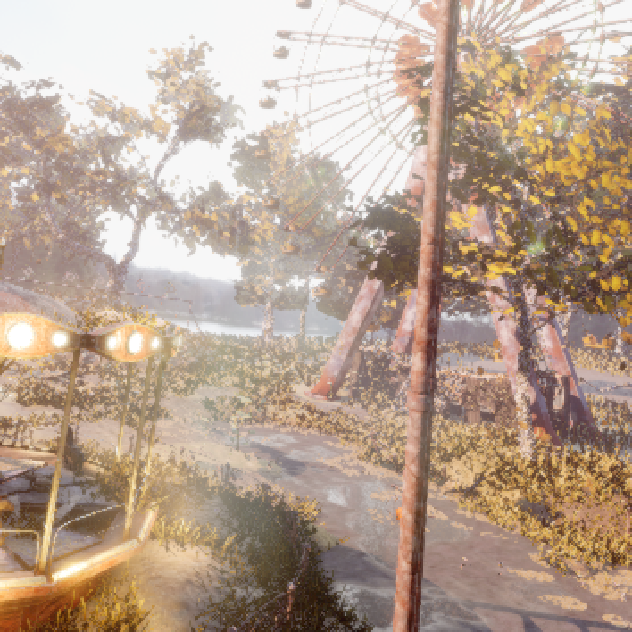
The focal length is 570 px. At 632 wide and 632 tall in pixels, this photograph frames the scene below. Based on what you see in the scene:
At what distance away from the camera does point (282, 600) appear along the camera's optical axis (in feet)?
35.8

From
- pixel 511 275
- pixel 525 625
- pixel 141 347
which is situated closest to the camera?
pixel 141 347

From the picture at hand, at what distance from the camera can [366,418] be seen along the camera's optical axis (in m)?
39.2

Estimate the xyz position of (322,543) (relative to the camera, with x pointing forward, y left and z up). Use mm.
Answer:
(17132, 9, -6039)

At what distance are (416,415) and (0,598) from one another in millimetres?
6863

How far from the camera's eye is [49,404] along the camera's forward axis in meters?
26.7

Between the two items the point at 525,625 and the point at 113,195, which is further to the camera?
the point at 113,195

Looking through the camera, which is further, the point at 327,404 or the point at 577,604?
the point at 327,404

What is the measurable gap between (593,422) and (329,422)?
18.9 m

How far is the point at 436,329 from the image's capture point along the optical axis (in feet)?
23.7

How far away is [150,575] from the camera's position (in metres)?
10.8

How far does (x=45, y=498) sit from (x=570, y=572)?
14.6 m

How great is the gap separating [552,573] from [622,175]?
15.6 meters

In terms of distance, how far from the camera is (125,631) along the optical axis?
383 inches

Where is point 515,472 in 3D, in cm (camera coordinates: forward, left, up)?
(2578, -767, -593)

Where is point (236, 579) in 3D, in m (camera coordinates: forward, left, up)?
(11.06, 1.53, -4.59)

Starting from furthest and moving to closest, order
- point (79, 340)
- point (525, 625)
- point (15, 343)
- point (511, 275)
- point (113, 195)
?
point (113, 195), point (511, 275), point (525, 625), point (79, 340), point (15, 343)

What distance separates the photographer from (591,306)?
24.0m

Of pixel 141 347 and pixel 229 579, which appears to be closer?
pixel 141 347

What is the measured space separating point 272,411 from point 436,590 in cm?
2042

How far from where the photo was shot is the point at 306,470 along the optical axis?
2502 cm

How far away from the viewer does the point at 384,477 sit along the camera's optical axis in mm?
25973

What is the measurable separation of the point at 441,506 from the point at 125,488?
14.1 meters
